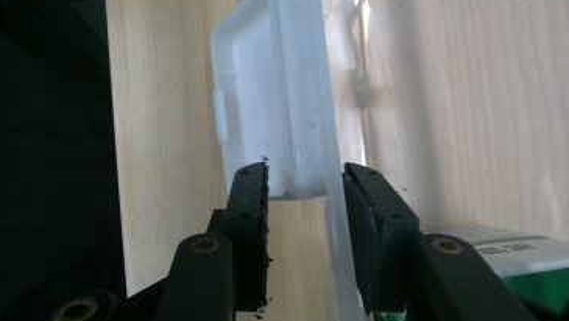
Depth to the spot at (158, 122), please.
The camera's distance to the spot at (158, 122) comes out to 18.2 cm.
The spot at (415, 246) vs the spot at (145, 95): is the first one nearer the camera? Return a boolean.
True
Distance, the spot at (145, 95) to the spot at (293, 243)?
The actual distance between the spot at (145, 95) and the spot at (293, 243) is close to 11.3 cm.
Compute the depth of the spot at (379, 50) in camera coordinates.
The camera is separated from the spot at (379, 50) by 18.5 cm.
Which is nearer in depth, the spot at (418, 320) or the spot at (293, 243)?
In the depth comparison of the spot at (418, 320) and the spot at (293, 243), the closer one is the spot at (418, 320).
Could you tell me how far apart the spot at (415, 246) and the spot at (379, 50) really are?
Measured in 3D, the distance from the spot at (415, 246) to the spot at (379, 50) is 14.0 cm.
